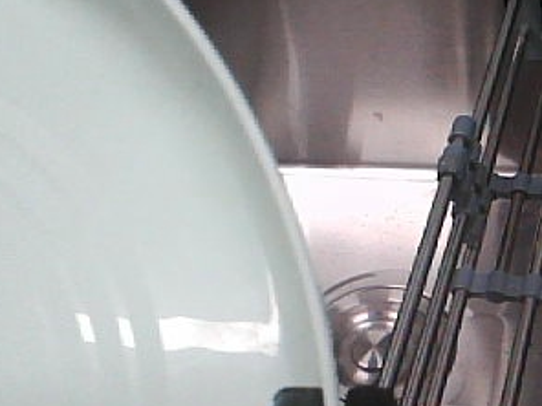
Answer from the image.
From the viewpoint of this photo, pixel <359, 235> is 60 centimetres away.
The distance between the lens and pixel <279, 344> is 14 centimetres.
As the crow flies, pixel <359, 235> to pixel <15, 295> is 45 centimetres.
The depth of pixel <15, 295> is 15 centimetres.
